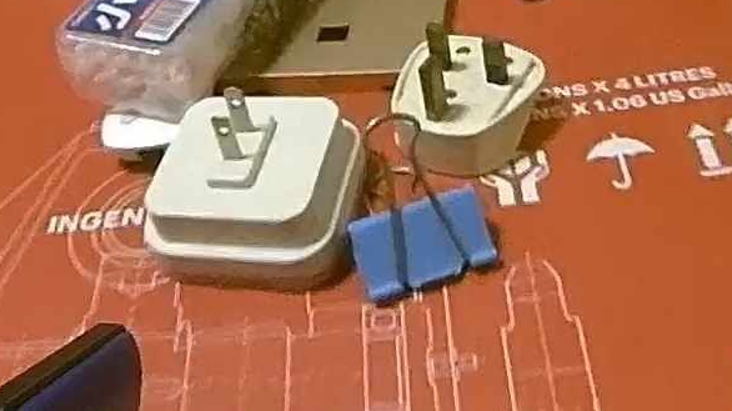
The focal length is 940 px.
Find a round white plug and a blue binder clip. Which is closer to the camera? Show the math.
Round white plug: pixel (466, 104), depth: about 31.2 cm
Blue binder clip: pixel (420, 244), depth: about 28.1 cm
Comparison: 28.1 < 31.2
Answer: blue binder clip
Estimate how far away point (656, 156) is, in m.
0.312
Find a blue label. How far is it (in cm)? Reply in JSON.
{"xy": [166, 23], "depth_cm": 32.2}
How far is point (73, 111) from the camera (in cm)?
36.4
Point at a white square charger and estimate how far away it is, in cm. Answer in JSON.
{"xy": [254, 204], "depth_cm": 27.5}
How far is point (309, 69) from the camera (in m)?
0.353
